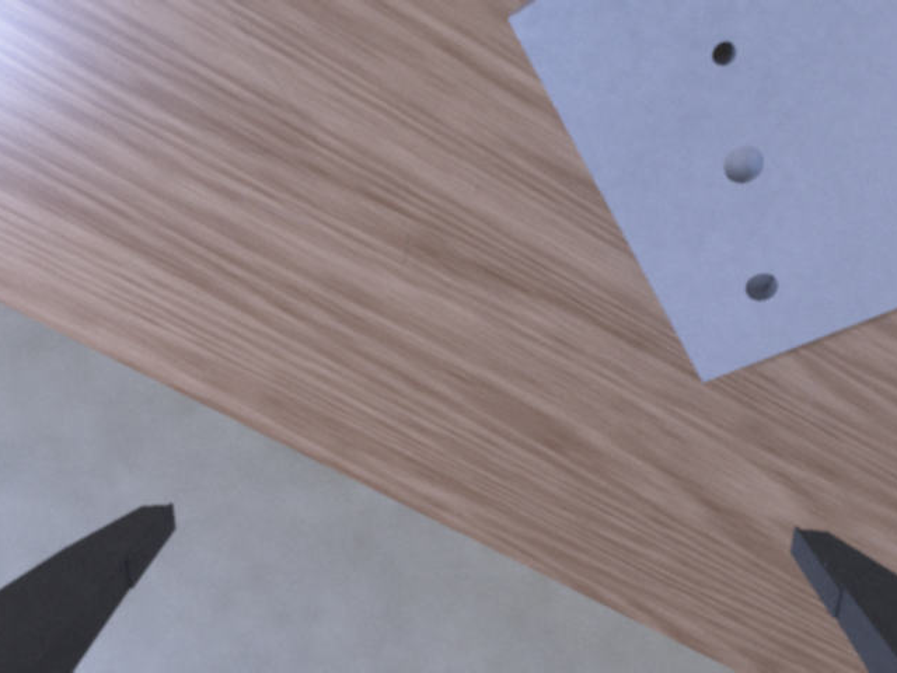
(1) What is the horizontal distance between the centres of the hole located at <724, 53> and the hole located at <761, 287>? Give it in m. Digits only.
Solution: 0.08
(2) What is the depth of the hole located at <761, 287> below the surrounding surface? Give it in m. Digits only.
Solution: 0.01
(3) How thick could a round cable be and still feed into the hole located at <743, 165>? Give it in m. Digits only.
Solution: 0.01
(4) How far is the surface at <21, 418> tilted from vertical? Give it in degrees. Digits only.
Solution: 0
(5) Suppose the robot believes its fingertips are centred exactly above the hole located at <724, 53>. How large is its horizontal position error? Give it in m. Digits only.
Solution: 0.08
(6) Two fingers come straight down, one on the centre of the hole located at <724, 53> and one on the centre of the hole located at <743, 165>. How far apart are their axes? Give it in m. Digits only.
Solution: 0.03
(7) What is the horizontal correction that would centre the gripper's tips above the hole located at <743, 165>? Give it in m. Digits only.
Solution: 0.07
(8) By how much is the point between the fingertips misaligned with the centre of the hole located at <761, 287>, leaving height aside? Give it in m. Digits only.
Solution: 0.08
